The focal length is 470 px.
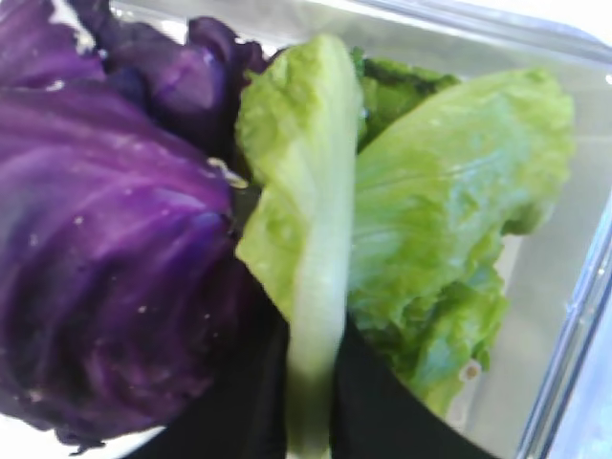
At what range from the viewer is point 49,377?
85mm

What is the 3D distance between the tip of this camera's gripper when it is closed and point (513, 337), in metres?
0.073

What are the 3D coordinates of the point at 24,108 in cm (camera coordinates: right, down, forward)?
(-5.0, -1.9, 8.3)

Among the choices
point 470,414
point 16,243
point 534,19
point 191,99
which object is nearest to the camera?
point 16,243

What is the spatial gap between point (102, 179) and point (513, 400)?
143 mm

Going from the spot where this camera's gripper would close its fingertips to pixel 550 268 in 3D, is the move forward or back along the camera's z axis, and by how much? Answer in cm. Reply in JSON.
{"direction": "forward", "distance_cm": 2.6}

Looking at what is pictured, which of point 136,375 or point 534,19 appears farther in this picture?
point 534,19

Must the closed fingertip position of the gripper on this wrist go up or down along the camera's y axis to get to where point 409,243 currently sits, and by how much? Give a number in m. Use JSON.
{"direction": "up", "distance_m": 0.027}

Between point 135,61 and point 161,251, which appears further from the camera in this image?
point 135,61

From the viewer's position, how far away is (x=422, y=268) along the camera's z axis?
0.098 m

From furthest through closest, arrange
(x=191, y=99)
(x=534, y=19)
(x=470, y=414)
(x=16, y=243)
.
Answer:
(x=470, y=414) > (x=534, y=19) > (x=191, y=99) > (x=16, y=243)

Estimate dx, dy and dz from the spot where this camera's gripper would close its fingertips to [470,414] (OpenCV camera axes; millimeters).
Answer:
(54, 33, 35)

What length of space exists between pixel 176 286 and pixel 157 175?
2.0 cm

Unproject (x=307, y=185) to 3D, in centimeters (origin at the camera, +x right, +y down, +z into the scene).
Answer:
(0.0, -0.6, 9.0)

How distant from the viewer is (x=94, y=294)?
8.2 centimetres

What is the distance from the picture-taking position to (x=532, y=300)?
14.8cm

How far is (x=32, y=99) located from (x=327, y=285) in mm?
63

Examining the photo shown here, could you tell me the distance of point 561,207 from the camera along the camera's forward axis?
0.142 meters

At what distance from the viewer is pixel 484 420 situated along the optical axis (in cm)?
15.6

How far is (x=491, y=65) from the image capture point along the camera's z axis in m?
0.132

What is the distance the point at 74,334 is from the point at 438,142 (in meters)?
0.079

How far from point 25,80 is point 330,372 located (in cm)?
8.6

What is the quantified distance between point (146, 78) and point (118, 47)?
0.47 inches

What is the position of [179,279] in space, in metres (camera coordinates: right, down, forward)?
(-0.024, 0.012, 0.086)

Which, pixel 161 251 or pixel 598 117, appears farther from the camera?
pixel 598 117

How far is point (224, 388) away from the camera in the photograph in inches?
3.17

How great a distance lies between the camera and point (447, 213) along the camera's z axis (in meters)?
0.096
